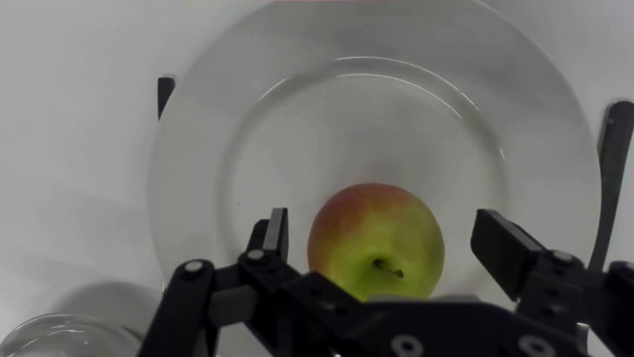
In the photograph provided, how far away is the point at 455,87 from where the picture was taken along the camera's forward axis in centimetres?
20.1

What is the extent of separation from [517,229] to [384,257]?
0.05m

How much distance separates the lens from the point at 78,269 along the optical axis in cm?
25.1

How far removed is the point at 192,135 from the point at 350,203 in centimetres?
11.4

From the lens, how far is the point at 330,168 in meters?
0.22

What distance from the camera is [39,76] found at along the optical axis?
0.23 meters

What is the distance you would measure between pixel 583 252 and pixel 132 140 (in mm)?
293

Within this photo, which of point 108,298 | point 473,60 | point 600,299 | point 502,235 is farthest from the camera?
point 108,298

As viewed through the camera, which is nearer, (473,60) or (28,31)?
(473,60)

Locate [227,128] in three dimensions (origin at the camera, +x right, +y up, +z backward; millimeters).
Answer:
(-54, 32, -215)

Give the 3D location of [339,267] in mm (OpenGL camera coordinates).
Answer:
(12, -39, -150)

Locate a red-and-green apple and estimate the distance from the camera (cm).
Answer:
(376, 223), 14.9 cm

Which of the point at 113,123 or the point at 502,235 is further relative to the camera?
the point at 113,123

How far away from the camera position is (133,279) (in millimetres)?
247

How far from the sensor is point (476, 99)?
7.87 inches

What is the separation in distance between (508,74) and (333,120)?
104mm

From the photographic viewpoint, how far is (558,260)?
110mm

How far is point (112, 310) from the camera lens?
9.94 inches

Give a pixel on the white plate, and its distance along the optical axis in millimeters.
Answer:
[386,29], 197 millimeters
